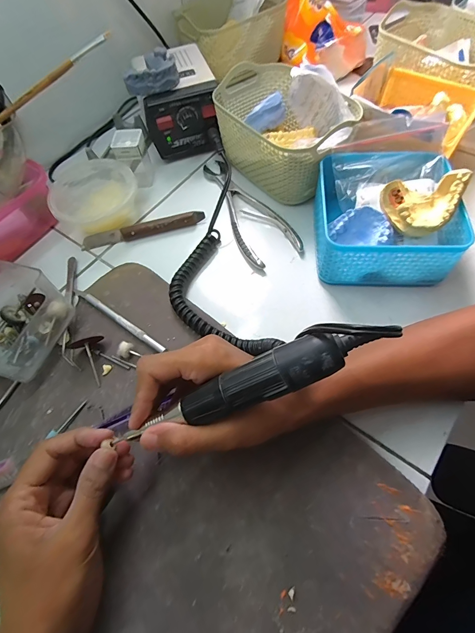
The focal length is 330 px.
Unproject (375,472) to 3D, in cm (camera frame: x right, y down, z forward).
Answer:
(11.0, 12.5, 26.2)

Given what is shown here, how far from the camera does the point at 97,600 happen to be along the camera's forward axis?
0.737 feet

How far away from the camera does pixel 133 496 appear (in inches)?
10.41

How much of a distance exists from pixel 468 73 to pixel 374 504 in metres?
0.486

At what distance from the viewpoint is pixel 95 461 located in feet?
0.740

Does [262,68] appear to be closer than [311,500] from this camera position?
No

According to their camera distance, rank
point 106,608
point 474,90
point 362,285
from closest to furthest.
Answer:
point 106,608 → point 362,285 → point 474,90

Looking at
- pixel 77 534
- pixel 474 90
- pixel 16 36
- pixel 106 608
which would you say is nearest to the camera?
pixel 77 534

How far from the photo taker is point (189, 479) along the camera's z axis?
10.79 inches

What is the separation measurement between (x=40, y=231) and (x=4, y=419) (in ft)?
0.751

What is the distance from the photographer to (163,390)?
276mm

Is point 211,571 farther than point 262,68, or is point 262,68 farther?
point 262,68

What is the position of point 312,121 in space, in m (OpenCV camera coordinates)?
(0.096, -0.250, 0.424)

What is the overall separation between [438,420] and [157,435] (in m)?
0.235

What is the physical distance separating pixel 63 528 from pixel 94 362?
14.7cm

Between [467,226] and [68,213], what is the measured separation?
417 mm

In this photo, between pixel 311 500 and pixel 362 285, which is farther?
pixel 362 285

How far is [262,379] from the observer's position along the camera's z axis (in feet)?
0.651

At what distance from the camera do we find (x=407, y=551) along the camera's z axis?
0.238 metres

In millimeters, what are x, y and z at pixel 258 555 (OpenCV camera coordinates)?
(16, 177, 243)

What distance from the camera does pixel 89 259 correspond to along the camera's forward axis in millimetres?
395

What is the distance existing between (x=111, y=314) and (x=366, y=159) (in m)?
0.316

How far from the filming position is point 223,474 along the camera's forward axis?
27.3 centimetres
